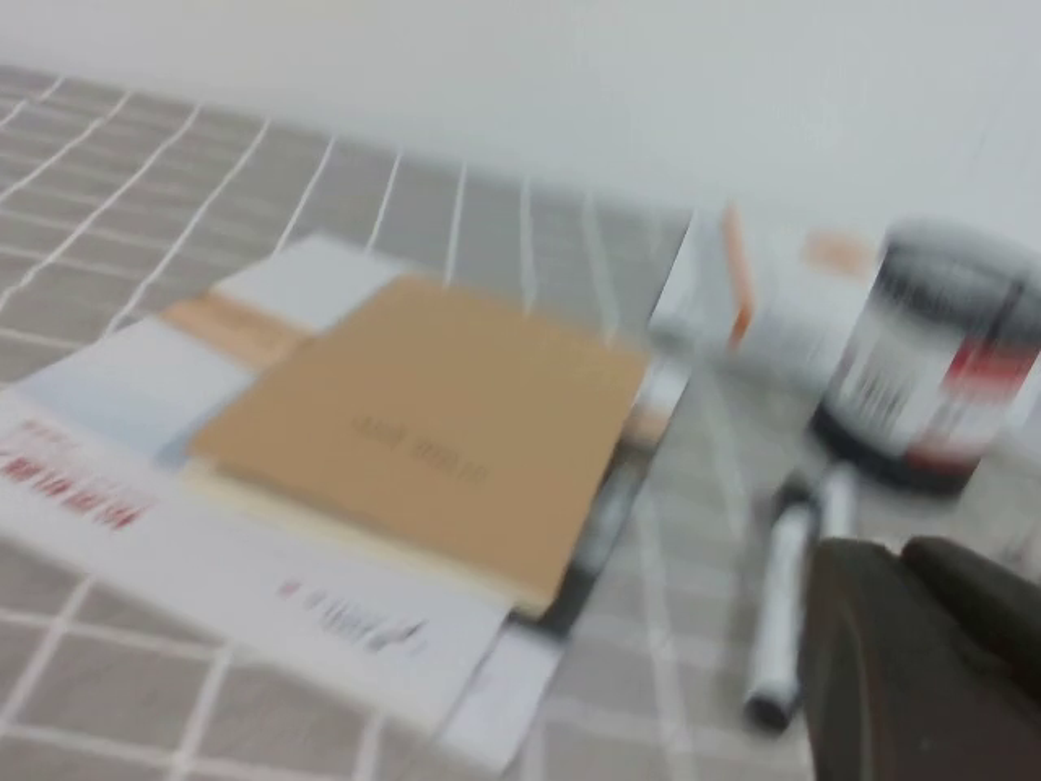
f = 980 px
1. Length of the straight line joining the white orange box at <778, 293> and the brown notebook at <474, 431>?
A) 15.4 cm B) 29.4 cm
B)
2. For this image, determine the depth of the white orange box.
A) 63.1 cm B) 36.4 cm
A)
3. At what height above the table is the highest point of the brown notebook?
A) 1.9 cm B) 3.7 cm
A)
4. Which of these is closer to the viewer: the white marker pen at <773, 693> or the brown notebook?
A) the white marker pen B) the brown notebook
A)
